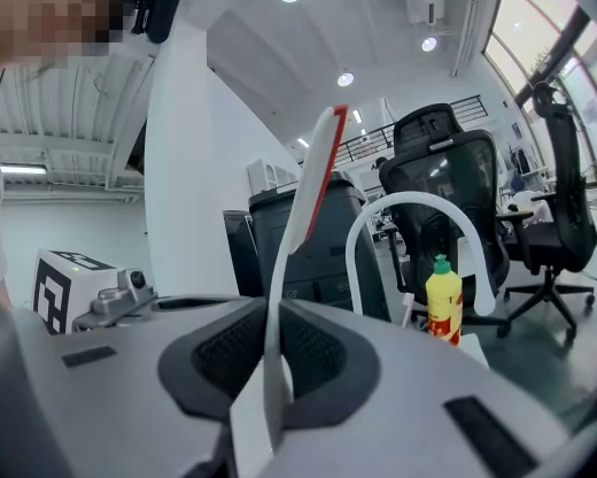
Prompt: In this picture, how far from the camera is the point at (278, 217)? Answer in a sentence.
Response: From the lens, the point at (278, 217) is about 0.77 m away.

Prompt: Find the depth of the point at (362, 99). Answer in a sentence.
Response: The point at (362, 99) appears at a camera distance of 4.45 m.

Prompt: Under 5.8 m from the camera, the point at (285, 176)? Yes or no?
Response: yes

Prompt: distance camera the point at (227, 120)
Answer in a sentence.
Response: The depth of the point at (227, 120) is 2.01 m.

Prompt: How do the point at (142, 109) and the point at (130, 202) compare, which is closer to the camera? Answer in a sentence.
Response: The point at (142, 109) and the point at (130, 202) differ in depth, and the closer of them is the point at (142, 109).

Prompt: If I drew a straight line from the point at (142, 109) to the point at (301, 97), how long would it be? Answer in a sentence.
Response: The distance from the point at (142, 109) to the point at (301, 97) is 4.65 m.

